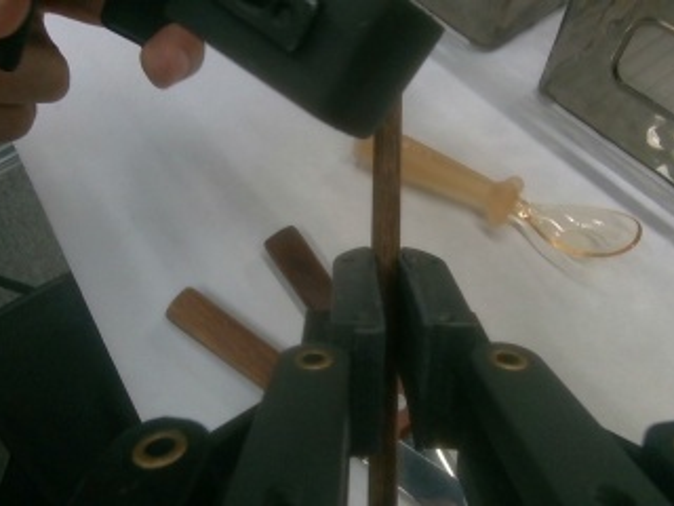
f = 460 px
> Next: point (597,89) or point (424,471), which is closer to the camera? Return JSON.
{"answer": "point (424,471)"}
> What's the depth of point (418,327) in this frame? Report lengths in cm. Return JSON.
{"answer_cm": 7.3}
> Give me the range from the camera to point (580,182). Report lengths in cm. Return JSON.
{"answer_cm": 21.4}
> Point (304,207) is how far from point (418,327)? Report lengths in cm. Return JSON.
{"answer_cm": 15.1}
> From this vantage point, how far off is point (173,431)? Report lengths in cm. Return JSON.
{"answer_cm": 5.6}
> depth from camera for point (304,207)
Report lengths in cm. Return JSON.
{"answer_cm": 21.8}
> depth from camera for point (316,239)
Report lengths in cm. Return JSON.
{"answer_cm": 20.9}
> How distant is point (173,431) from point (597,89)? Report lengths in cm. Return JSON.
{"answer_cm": 23.1}
